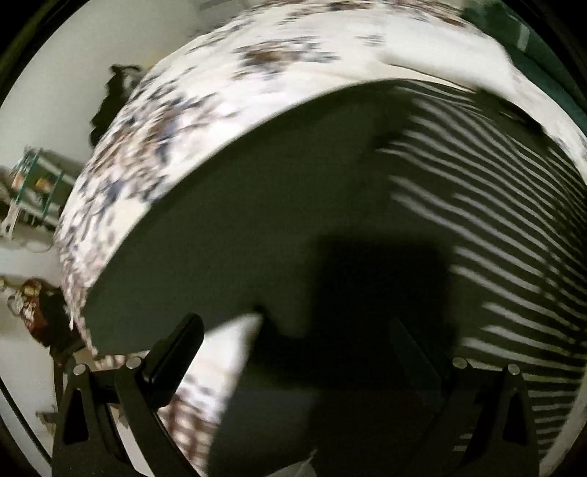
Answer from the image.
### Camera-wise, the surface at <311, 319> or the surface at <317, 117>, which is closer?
surface at <311, 319>

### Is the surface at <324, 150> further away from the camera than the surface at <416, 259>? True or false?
True.

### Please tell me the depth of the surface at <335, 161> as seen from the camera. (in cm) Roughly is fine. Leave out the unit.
20

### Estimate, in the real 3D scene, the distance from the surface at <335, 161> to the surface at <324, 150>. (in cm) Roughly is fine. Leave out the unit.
2

